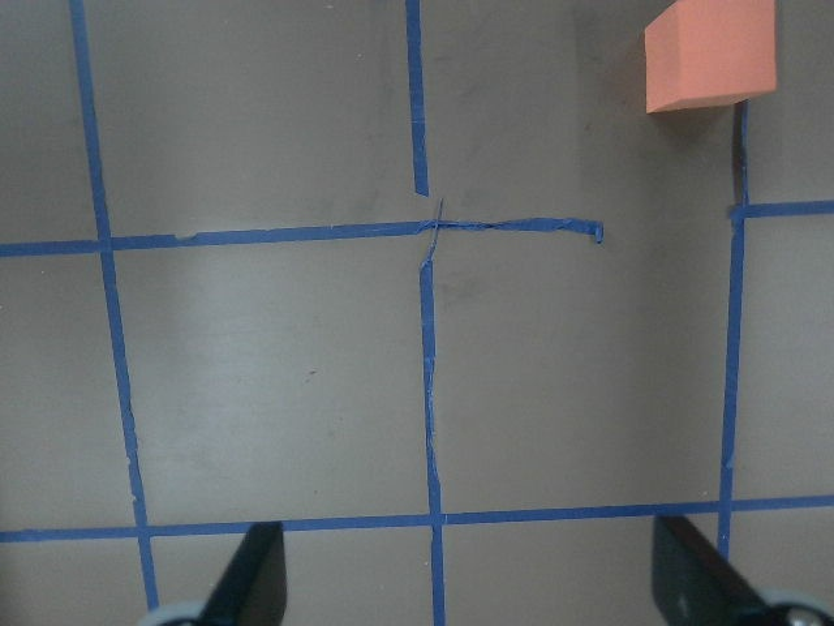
Compared with the jaws, is the orange block @ (x=710, y=48) on the left or the right? Tell me briefly.
Should be right.
Please report the up or down distance, in the wrist camera image, between the gripper's pointing line and the orange block @ (x=710, y=48). [millimeters] Tell me briefly.
201mm up in the wrist view.
fingertips to the orange block @ (x=710, y=48), forward component along the gripper's axis only in millimeters? Tell me briefly.
242mm from the fingertips.
